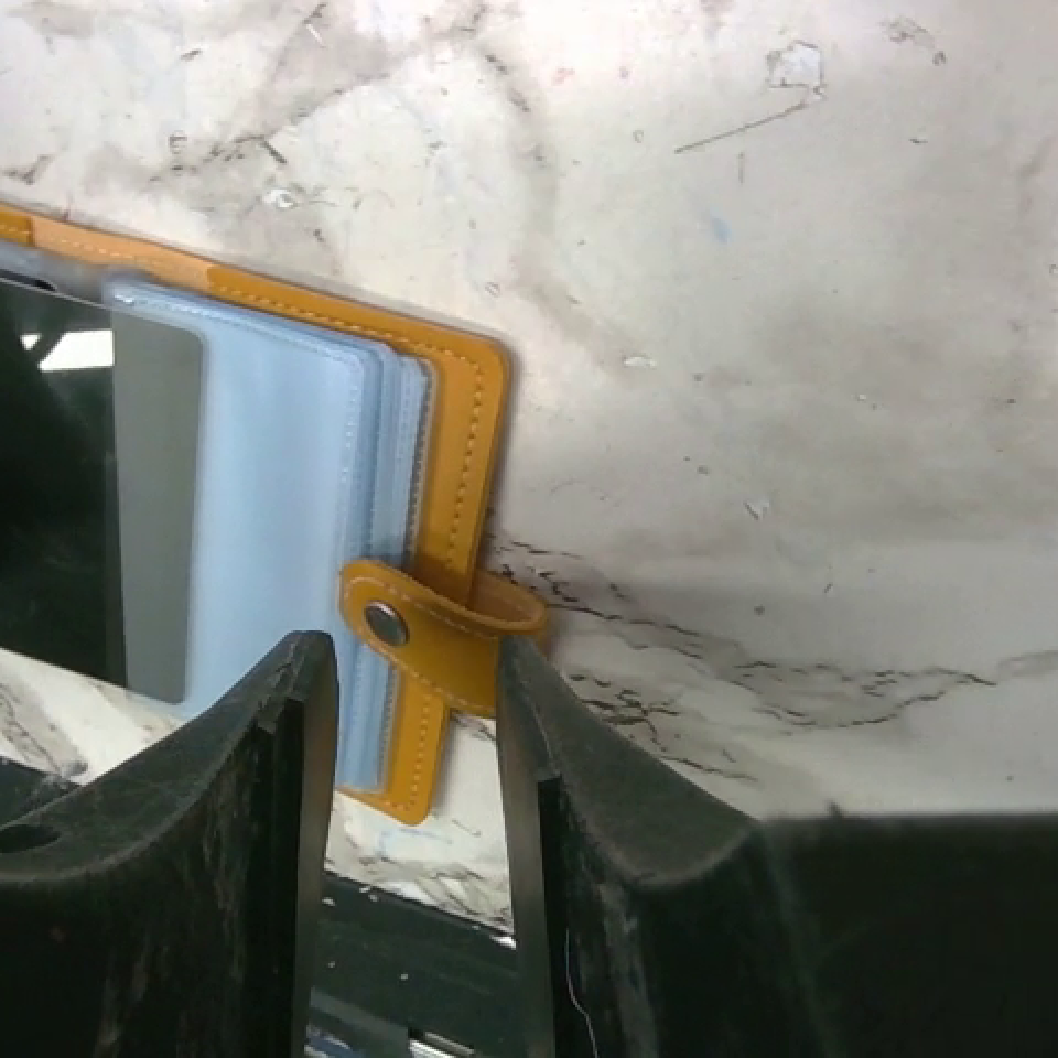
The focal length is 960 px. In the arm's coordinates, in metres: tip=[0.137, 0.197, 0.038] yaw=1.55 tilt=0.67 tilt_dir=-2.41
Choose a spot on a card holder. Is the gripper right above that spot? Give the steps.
Card holder: pixel (430, 611)
Where the gripper would land: (449, 624)
Gap right in the image ≈ -0.004 m
Gap up in the image ≈ 0.002 m
Image right, in the arm's axes = (cos(yaw), sin(yaw)) = (cos(1.55), sin(1.55)) = (0.021, 1.000)
Image up, in the arm's axes = (-sin(yaw), cos(yaw)) = (-1.000, 0.021)
Move = gap right * image right + gap up * image up = -0.004 * (0.021, 1.000) + 0.002 * (-1.000, 0.021) = (-0.002, -0.004) m
Goal = tip + move = (0.137, 0.197) + (-0.002, -0.004) = (0.135, 0.193) m
Length of the move = sqrt((-0.002)^2 + (-0.004)^2) = 0.004 m
Lined up (within 0.02 m)? 0.004 < 0.02, so yes
